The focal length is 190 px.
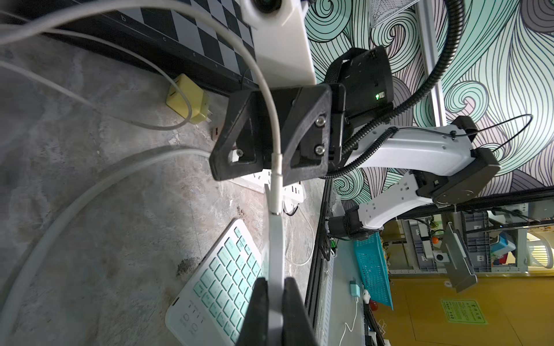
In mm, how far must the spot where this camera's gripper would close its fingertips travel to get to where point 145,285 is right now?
153

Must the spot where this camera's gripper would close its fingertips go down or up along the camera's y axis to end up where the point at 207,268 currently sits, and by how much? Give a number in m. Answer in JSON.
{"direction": "down", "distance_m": 0.055}

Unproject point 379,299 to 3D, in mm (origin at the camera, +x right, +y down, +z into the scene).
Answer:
(493, 537, 900)

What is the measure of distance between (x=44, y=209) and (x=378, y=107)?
1.058 ft

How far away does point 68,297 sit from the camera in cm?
13.9

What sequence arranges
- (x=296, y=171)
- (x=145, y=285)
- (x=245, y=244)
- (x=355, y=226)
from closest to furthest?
(x=296, y=171), (x=145, y=285), (x=245, y=244), (x=355, y=226)

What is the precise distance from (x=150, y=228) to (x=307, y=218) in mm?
411

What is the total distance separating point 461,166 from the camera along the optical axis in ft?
1.02

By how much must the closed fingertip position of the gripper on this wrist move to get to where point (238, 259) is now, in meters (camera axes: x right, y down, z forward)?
(-0.051, 0.062, 0.184)

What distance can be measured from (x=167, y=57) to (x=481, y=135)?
3.073 ft

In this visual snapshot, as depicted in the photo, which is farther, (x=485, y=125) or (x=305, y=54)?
(x=485, y=125)

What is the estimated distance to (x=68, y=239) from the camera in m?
0.15

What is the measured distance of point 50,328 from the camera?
0.424 feet

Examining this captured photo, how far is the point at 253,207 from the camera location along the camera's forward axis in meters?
0.35

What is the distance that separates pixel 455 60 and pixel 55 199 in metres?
0.91

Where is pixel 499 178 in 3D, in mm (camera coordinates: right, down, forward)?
(822, 6, 703)

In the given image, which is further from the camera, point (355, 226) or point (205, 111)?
point (355, 226)

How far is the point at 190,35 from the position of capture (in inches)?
9.96

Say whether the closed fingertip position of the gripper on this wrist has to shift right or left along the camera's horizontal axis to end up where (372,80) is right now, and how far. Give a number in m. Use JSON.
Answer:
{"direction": "right", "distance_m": 0.107}

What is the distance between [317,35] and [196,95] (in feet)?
1.95

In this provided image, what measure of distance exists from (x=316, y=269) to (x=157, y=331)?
15.79 inches

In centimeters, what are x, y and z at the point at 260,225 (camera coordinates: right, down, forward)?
(-2.3, 8.4, 35.0)

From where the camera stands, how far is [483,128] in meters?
0.65

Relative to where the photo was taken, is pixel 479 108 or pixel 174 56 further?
pixel 479 108

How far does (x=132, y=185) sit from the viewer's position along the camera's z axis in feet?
0.63

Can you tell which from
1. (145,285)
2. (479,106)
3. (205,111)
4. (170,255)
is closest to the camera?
(145,285)

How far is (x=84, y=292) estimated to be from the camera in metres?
0.15
